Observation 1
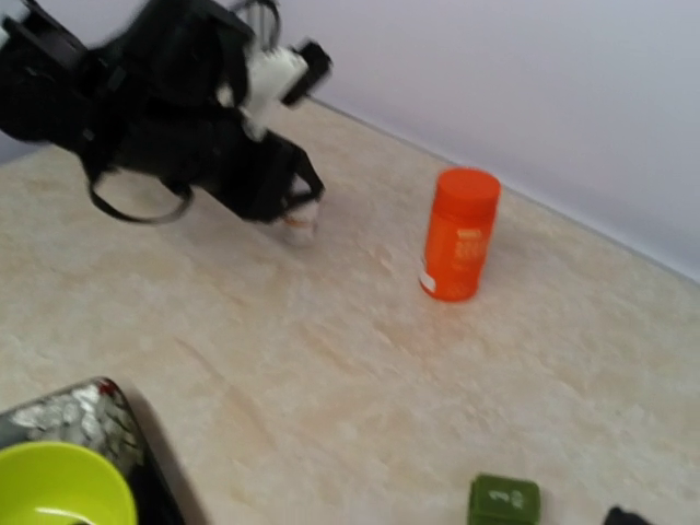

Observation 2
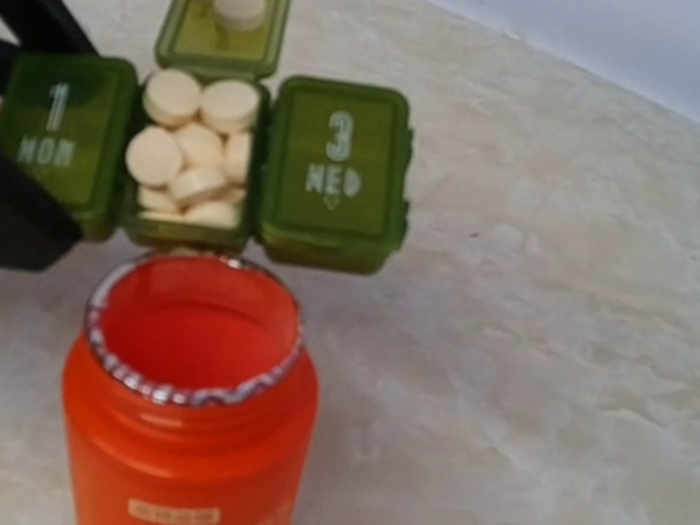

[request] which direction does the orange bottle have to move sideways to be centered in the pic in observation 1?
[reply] left
